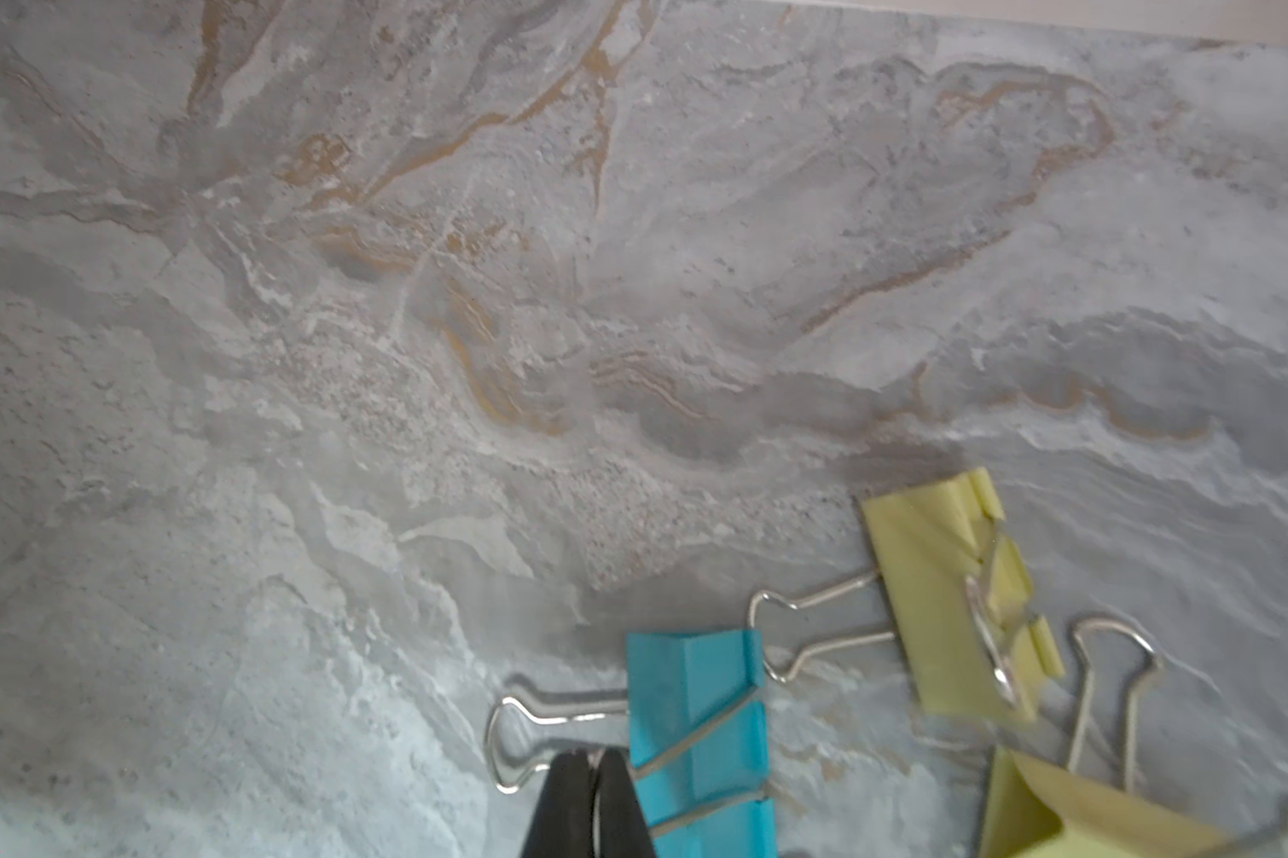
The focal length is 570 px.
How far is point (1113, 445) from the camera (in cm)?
15.7
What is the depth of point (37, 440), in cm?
16.9
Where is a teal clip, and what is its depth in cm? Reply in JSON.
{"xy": [698, 749], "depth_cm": 13.4}
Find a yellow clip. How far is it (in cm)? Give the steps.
Position in the image: (950, 589)
Edge pixels: (897, 628), (1032, 586)
Span in the image = √((1032 − 897)² + (628 − 586)²) = 141 px
Actual span ≈ 3.3 cm
Distance from the camera = focal length × actual span ÷ span in the image = 570 × 3.3 ÷ 141 = 13.3 cm
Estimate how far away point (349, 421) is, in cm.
16.6
